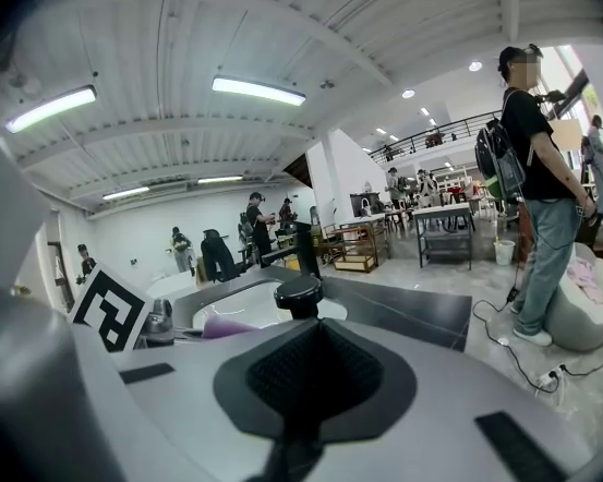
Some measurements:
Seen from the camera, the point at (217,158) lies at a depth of 3.7 m.
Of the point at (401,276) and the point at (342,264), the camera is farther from the point at (342,264).
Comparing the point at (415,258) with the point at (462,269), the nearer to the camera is the point at (462,269).
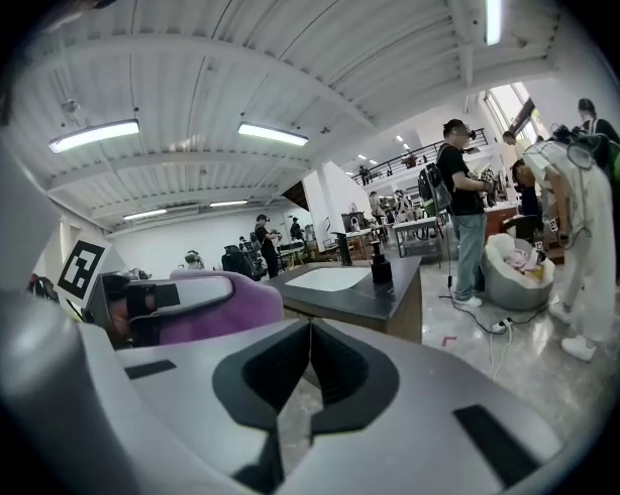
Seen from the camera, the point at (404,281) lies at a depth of 0.5 m.
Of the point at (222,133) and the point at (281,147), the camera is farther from the point at (281,147).
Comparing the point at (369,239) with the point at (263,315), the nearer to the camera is the point at (263,315).
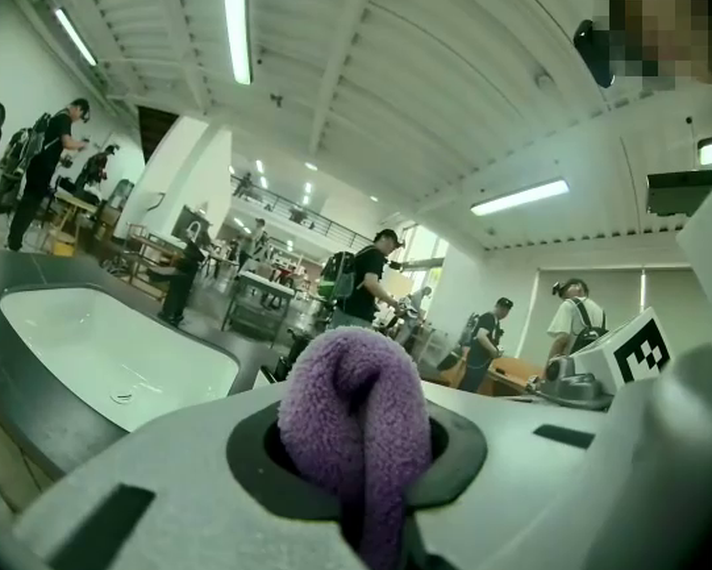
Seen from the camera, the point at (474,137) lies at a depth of 1.6 m.
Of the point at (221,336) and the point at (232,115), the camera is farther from the point at (232,115).
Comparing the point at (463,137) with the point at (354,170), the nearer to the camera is the point at (463,137).
